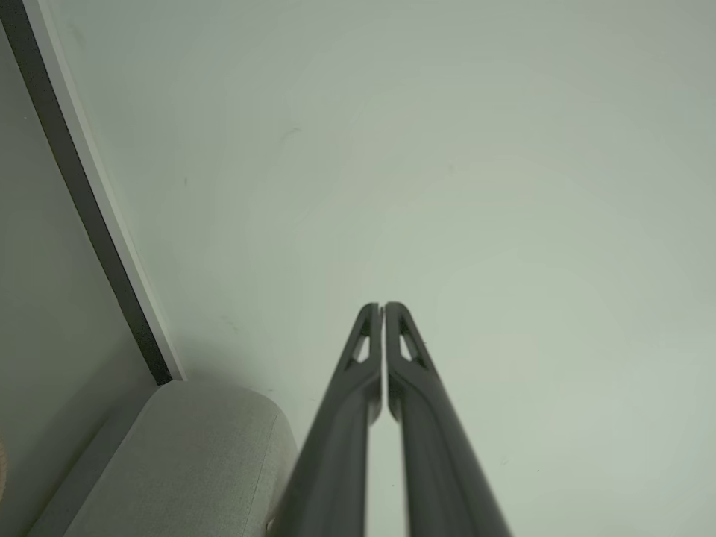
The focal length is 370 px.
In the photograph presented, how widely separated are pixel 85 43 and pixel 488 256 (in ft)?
2.210

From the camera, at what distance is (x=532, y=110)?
505 millimetres

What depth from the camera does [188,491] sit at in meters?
0.511

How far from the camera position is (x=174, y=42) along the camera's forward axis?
49.3cm

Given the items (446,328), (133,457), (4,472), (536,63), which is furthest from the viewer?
(446,328)

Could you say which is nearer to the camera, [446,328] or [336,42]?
[336,42]

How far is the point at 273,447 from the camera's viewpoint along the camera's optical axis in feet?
2.018

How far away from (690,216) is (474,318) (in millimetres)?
394

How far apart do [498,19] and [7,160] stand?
26.58 inches

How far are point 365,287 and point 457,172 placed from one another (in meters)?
0.255

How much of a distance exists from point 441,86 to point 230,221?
0.390 meters

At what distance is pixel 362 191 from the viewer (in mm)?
579

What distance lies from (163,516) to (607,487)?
1.133m

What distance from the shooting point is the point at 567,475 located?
36.82 inches

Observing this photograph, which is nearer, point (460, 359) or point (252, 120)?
point (252, 120)

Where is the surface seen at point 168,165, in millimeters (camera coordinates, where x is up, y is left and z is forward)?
(161, 294, 578)

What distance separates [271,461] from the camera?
0.595 metres

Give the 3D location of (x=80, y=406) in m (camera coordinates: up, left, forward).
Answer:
(-0.235, 0.472, 0.609)

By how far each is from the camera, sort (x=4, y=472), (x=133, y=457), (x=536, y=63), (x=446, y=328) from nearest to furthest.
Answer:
(x=4, y=472), (x=536, y=63), (x=133, y=457), (x=446, y=328)

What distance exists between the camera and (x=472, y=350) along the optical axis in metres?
0.732

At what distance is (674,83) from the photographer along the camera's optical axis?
1.550 ft

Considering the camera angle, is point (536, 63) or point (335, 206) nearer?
point (536, 63)

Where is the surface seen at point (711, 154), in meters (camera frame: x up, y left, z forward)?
(0.176, -0.537, 0.511)
